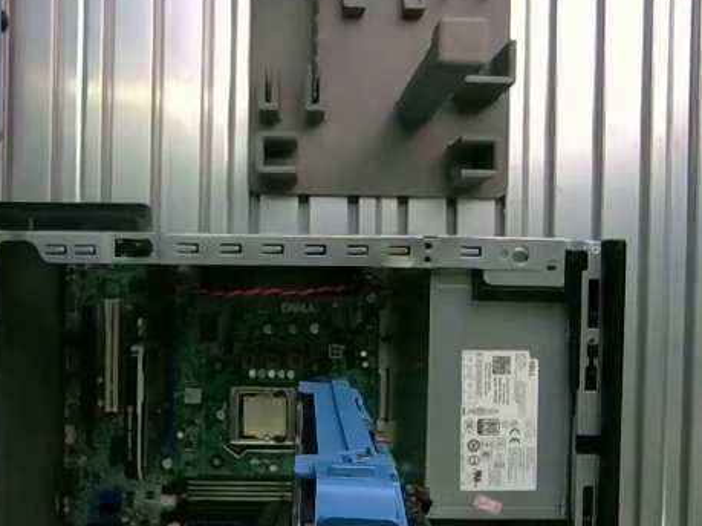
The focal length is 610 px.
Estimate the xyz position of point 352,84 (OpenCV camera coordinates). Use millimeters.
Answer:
(0, -140, 484)

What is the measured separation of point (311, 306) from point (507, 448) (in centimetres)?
18.9

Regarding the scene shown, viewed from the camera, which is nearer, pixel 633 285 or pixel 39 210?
pixel 39 210

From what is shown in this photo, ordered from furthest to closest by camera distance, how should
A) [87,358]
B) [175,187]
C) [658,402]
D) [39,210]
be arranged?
1. [658,402]
2. [175,187]
3. [87,358]
4. [39,210]

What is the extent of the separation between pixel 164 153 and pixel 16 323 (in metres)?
0.19

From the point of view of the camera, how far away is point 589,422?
331 millimetres

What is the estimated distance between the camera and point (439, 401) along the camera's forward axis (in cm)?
33.4

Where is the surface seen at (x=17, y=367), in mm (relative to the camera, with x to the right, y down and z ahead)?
(-197, 62, 341)

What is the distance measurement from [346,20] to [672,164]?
0.949 ft

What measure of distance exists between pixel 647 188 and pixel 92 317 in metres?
0.45

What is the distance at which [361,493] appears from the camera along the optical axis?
135 mm

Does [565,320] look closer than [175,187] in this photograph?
Yes

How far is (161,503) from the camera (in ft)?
1.42

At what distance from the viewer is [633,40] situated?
0.52m

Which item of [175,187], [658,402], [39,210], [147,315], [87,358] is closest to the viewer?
[39,210]

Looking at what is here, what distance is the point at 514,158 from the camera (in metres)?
0.50

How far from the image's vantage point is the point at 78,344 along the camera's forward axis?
1.470 feet

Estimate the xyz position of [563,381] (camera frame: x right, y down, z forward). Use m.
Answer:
(0.116, 0.065, 0.339)

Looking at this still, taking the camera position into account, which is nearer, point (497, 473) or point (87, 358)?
point (497, 473)

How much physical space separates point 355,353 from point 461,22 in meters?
0.24

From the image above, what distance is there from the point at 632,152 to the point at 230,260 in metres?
0.37

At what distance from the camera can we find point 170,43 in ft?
1.57

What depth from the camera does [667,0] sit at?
1.711 feet
